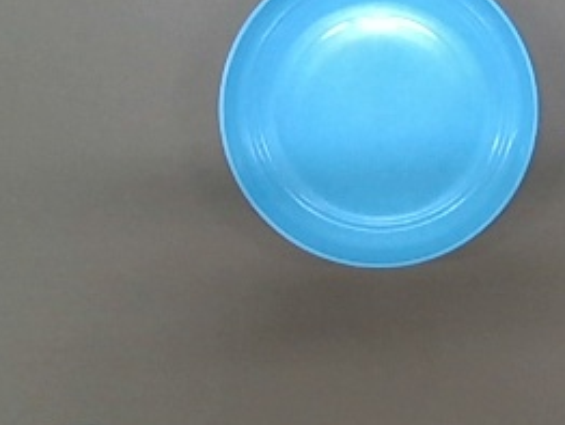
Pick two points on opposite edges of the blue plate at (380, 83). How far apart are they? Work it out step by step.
True span ≈ 19.6 cm
Opposite edges: (221, 108), (535, 108)
Span in the image = 535 - 221 = 314 px
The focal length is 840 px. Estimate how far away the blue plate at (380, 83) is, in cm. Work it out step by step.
Depth = focal length × true span / span in the image = 840 × 19.6 / 314 = 52.4 cm
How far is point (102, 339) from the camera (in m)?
0.565
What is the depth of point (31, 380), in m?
0.568
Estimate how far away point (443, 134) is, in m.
0.540
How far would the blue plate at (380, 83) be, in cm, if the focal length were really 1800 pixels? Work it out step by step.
Depth = focal length × true span / span in the image = 1800 × 19.6 / 314 = 112.4 cm
